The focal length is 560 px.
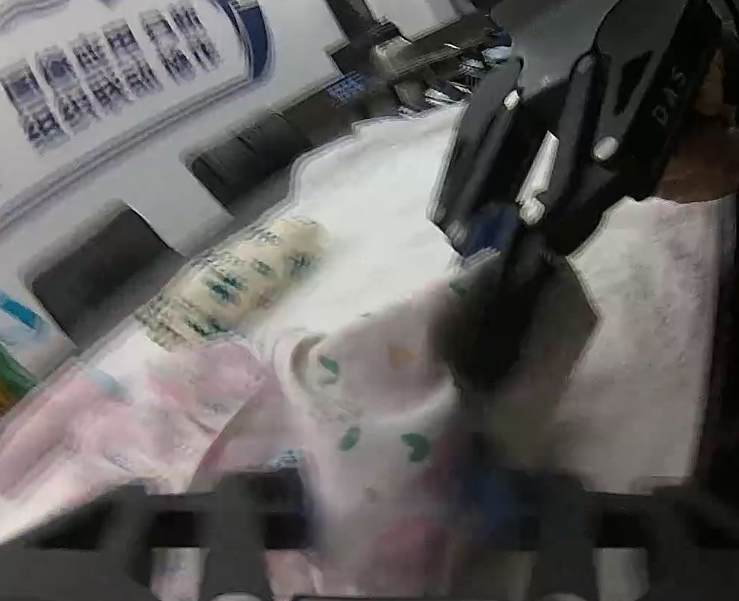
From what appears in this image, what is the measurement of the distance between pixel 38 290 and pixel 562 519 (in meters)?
1.844

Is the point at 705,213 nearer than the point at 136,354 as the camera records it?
Yes

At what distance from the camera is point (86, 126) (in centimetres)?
254.6

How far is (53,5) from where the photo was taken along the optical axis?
2.367 m

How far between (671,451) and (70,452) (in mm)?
475

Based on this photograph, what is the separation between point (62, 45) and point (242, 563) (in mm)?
3192

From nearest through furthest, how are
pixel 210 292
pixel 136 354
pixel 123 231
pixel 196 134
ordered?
pixel 210 292
pixel 136 354
pixel 123 231
pixel 196 134

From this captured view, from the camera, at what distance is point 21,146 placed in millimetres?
2289

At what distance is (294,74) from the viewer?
355.7 centimetres

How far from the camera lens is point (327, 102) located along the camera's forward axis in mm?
3095

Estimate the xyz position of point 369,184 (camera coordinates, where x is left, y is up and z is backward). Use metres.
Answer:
(0.001, 0.157, -0.744)

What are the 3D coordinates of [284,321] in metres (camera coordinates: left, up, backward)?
(0.068, -0.017, -0.446)

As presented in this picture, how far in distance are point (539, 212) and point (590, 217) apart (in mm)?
14

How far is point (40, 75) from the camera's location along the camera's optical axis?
92.51 inches

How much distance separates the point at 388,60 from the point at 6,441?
52.48 inches

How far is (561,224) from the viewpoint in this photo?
13.9cm

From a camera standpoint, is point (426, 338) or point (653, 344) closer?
point (426, 338)

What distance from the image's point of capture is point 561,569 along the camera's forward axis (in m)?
0.065

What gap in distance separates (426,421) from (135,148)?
3041 millimetres

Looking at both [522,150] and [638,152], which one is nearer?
[638,152]

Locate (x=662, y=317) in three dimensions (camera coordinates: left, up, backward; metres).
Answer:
(-0.127, -0.007, -0.218)

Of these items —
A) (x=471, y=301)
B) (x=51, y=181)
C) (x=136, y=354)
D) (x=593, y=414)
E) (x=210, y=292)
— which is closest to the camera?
(x=471, y=301)

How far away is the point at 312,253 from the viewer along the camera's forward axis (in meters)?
0.565
